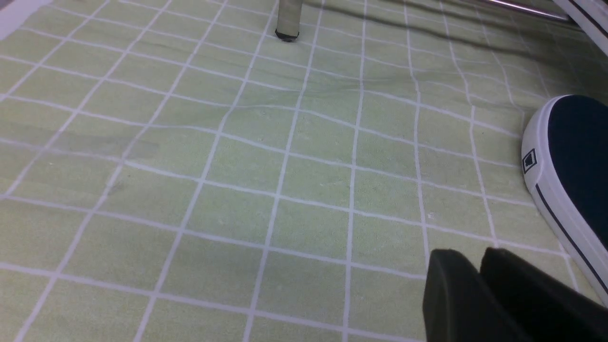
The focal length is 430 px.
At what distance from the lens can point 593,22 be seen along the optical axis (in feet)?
1.18

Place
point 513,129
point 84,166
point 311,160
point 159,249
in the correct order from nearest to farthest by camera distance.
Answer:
point 159,249 → point 84,166 → point 311,160 → point 513,129

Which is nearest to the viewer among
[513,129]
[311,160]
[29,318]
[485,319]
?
[485,319]

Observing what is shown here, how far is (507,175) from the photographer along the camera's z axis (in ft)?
1.08

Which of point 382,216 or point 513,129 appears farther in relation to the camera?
point 513,129

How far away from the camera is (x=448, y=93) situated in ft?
1.29

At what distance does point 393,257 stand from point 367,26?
294 mm

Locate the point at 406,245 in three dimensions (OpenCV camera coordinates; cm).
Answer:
(6.2, 4.3, 26.5)

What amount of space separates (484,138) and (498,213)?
0.08m

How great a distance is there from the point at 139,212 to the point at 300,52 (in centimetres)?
22.4

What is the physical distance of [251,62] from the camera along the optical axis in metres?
0.37

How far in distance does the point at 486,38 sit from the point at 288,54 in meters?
0.25

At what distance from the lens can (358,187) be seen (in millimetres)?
292

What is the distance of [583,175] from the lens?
300 mm

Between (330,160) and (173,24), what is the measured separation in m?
0.21

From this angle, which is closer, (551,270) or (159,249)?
(159,249)

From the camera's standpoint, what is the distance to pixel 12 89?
0.983 ft

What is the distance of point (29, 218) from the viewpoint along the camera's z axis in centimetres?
23.2

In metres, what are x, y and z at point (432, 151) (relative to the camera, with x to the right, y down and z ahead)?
(0.098, -0.019, 0.332)

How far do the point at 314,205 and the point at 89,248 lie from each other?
5.11 inches

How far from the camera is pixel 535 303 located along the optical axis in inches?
3.65

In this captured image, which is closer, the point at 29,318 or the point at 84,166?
the point at 29,318

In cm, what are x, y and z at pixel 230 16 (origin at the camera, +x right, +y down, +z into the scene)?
(-7.4, -15.6, 42.2)
